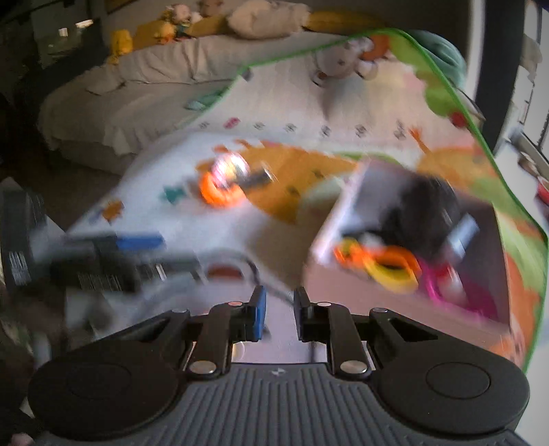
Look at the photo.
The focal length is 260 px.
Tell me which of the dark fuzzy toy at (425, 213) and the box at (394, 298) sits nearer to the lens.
the box

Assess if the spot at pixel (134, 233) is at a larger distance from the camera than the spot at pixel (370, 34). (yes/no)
no

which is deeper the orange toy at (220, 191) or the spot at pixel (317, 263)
the orange toy at (220, 191)

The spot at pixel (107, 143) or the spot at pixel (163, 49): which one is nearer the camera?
the spot at pixel (107, 143)

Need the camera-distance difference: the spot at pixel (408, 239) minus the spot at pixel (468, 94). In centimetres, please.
about -32.2 centimeters

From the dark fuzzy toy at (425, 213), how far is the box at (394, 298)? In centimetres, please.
about 12.0 centimeters

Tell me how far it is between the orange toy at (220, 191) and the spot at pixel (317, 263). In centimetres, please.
about 17.6 centimeters

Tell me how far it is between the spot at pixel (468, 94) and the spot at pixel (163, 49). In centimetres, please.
about 170.4 centimeters

